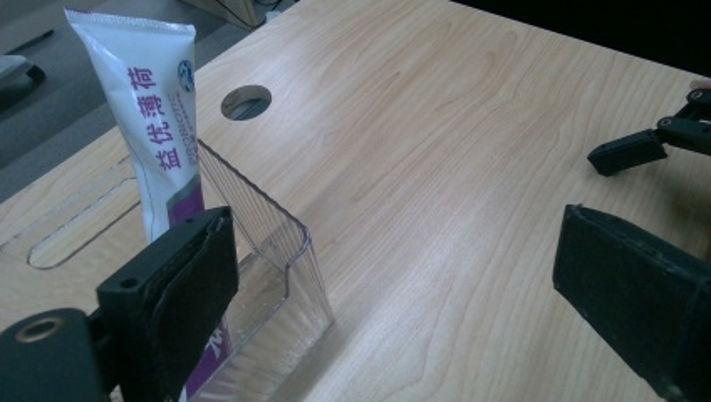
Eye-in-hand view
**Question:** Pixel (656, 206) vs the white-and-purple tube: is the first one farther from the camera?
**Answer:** Yes.

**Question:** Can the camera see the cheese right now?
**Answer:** No.

